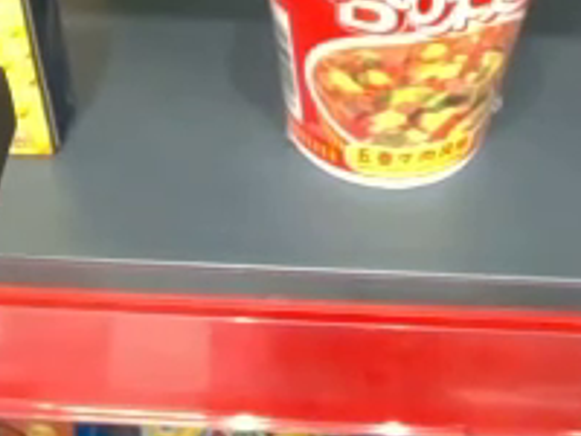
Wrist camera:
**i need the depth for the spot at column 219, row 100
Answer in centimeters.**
Somewhere near 31.2 cm.

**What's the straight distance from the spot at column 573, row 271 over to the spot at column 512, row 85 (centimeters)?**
I'd say 8.2 cm.

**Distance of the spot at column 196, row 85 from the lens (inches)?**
Around 12.5 in.

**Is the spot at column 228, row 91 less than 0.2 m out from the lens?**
No.

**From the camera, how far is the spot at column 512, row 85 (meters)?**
It's about 0.317 m away.

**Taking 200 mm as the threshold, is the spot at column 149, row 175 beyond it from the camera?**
Yes.

